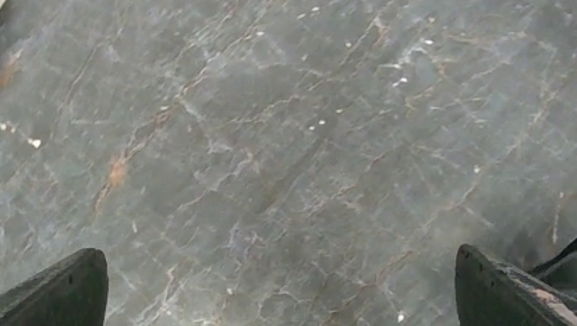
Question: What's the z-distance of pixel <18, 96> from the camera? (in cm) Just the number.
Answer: 38.9

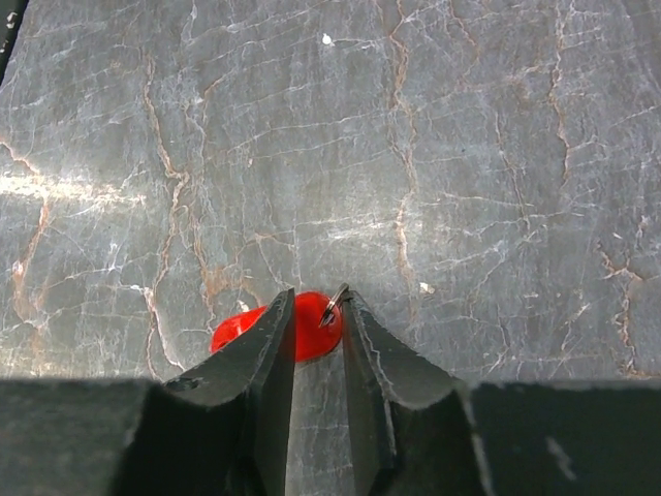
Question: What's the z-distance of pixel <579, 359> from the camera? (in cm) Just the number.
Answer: 13.6

